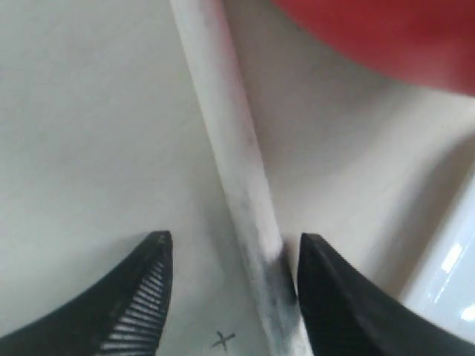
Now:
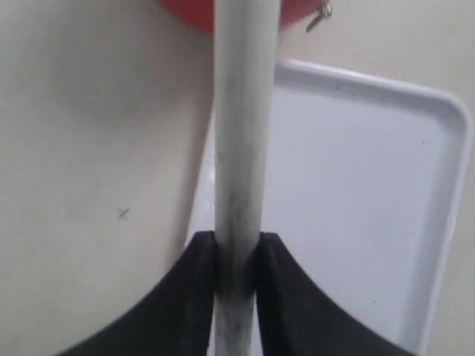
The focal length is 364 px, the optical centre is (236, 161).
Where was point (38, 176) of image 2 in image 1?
[85, 240]
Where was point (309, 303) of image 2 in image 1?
on the gripper
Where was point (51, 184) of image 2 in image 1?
[106, 258]
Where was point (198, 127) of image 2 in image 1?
[405, 210]
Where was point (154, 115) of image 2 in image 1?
[331, 168]
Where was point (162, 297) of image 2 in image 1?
on the gripper
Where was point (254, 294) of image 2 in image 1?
on the gripper
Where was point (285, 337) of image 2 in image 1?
on the gripper
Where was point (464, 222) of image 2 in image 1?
out of view
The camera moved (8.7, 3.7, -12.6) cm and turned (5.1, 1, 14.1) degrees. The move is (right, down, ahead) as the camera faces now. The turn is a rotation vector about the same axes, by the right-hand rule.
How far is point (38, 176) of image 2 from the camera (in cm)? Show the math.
Match in image 1: (85, 240)
Lens distortion: small
With the camera's turn undone = (85, 240) rotated by (-5.1, -1, -14.1) degrees = (102, 312)
Parallax in y = 312 − 176 = 136 px
Pixels from centre = 312 − 161 = 151 px
Depth = (focal length × move down − pixels from centre × move ahead) ÷ parallax = (364 × 3.7 − 151 × (-12.6)) ÷ 136 = (1346.8 − (-1902.6)) ÷ 136 = 3249.4 ÷ 136 = 23.9 cm
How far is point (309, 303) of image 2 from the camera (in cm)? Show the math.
Match in image 1: it moves with the camera, so can't triangulate
Depth ≈ 7.7 cm
